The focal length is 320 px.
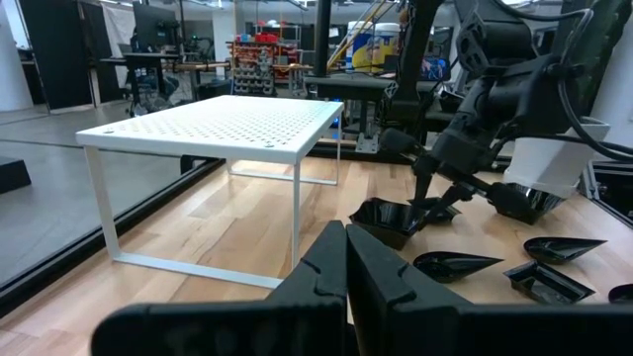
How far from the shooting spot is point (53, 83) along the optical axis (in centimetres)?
315.7

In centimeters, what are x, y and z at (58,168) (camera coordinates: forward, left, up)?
(234.3, 192.6, 9.1)

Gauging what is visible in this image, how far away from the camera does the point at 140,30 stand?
9.690 feet

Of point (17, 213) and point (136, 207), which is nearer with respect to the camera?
point (136, 207)

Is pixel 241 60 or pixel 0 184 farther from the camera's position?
pixel 241 60

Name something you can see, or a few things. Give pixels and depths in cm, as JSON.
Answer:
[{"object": "white stand", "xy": [219, 125], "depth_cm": 36.9}]

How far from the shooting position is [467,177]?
1.188 ft

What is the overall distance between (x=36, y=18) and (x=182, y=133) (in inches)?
151.43

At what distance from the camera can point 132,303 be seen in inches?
12.53

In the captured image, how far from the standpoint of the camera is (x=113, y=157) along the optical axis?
2.38 m

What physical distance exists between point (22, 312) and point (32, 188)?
94.36 inches

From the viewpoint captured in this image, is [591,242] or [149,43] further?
[149,43]

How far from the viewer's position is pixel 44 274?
33.3cm

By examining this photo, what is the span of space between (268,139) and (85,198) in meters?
2.19

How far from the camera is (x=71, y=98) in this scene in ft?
10.80

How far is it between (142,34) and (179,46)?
39.3 centimetres

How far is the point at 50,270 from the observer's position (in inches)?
13.36

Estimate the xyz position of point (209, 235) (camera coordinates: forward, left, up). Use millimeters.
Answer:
(442, 152, -76)
